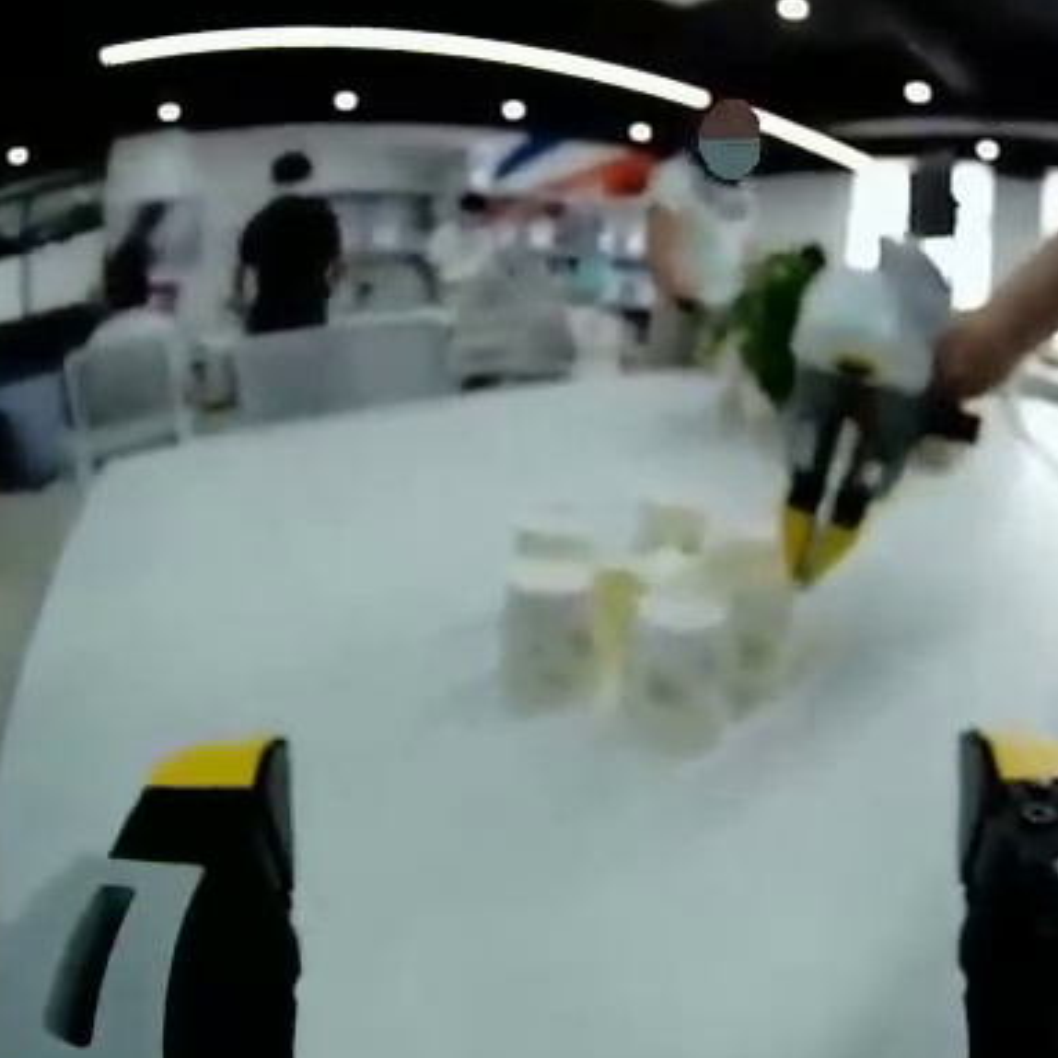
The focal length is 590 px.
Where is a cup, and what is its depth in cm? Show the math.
Location: (545, 628)
Endpoints: (504, 633), (592, 633)
Apparent span = 592 − 504 = 88 px
True span ≈ 5.3 cm
Depth = focal length × true span / apparent span = 590 × 5.3 / 88 = 35.5 cm
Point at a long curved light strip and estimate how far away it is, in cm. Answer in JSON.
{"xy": [288, 34], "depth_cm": 236.1}
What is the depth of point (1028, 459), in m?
0.905
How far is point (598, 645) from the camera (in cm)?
36.3
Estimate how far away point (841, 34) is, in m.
2.695
